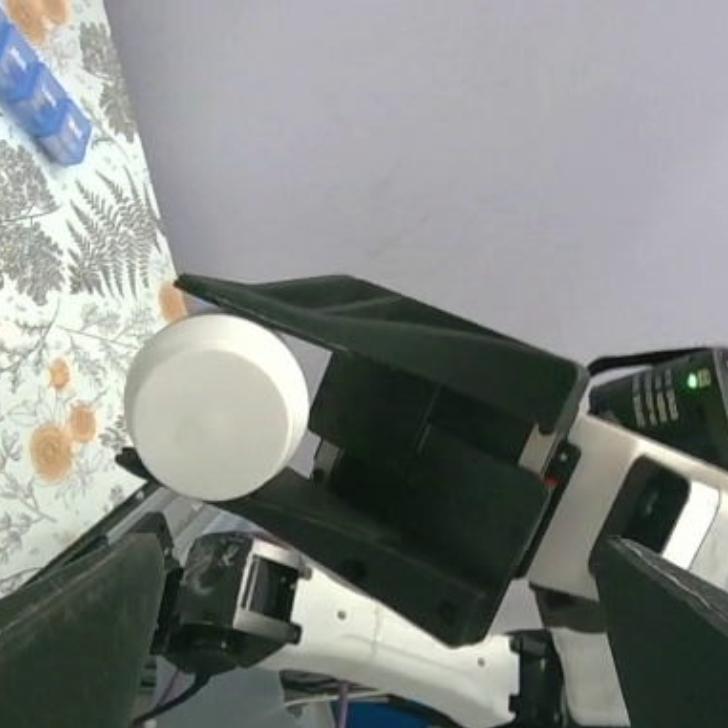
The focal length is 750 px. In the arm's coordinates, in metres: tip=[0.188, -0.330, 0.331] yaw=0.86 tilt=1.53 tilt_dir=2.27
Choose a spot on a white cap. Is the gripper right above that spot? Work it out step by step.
White cap: pixel (216, 390)
Where the gripper would land: left of the image
Offset right in the image ~ -0.002 m
Offset up in the image ~ 0.046 m
Image right, in the arm's axes = (cos(yaw), sin(yaw)) = (cos(0.86), sin(0.86)) = (0.652, 0.758)
Image up, in the arm's axes = (-sin(yaw), cos(yaw)) = (-0.758, 0.652)
Move = offset right * image right + offset up * image up = -0.002 * (0.652, 0.758) + 0.046 * (-0.758, 0.652) = (-0.036, 0.028) m
New position = tip + move = (0.188, -0.330) + (-0.036, 0.028) = (0.152, -0.302) m
Distance to move = sqrt((-0.036)**2 + 0.028**2) = 0.046 m
Lined up (within 0.02 m)? 0.046 >= 0.02, so no
